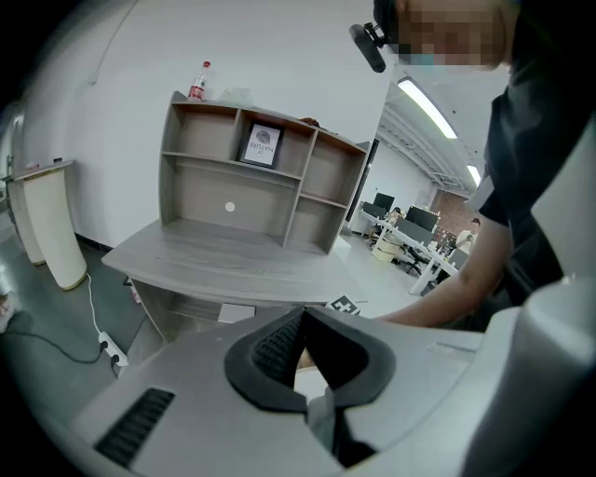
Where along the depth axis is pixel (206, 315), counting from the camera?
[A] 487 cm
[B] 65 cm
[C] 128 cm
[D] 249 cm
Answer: B
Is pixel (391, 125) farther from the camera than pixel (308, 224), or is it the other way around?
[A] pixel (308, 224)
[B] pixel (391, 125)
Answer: B
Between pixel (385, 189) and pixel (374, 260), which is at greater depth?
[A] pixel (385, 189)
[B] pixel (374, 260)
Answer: A
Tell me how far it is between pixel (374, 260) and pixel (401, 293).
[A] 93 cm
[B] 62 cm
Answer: A
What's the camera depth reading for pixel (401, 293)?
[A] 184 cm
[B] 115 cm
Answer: A
